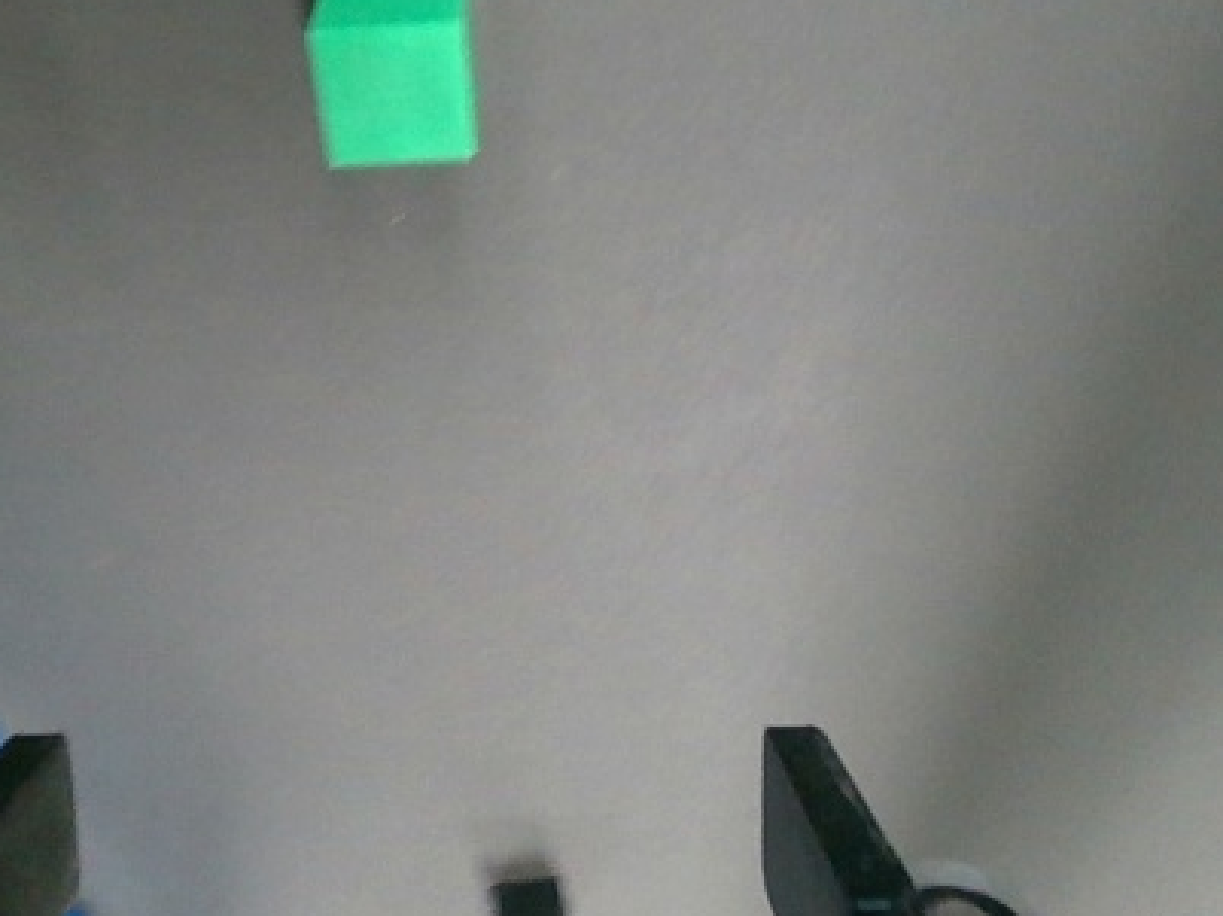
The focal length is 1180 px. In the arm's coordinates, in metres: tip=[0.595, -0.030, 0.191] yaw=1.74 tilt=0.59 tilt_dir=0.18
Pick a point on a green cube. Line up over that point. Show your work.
Green cube: pixel (387, 28)
Spot straight below the gripper: (446, 138)
Gap right in the image ≈ -0.011 m
Gap up in the image ≈ 0.044 m
Image right, in the arm's axes = (cos(yaw), sin(yaw)) = (cos(1.74), sin(1.74)) = (-0.168, 0.986)
Image up, in the arm's axes = (-sin(yaw), cos(yaw)) = (-0.986, -0.168)
Move = gap right · image right + gap up · image up = -0.011 · (-0.168, 0.986) + 0.044 · (-0.986, -0.168) = (-0.042, -0.018) m
Goal = tip + move = (0.595, -0.030) + (-0.042, -0.018) = (0.553, -0.048) m
Length of the move = √((-0.042)² + (-0.018)²) = 0.046 m
Lined up before moving (within 0.02 m)? 0.046 ≥ 0.02, so no
